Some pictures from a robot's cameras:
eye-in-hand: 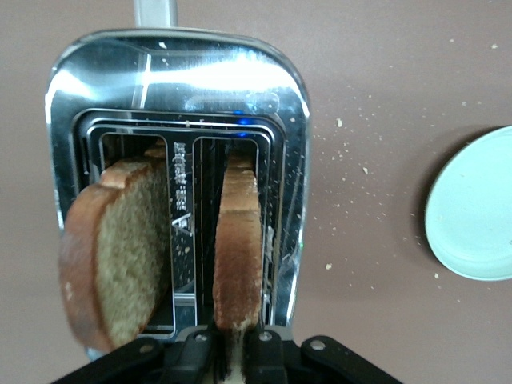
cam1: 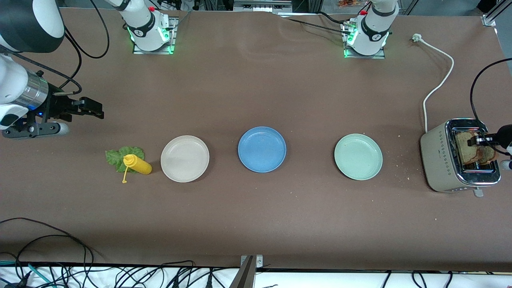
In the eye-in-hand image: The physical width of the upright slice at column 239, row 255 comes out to 0.017 m.
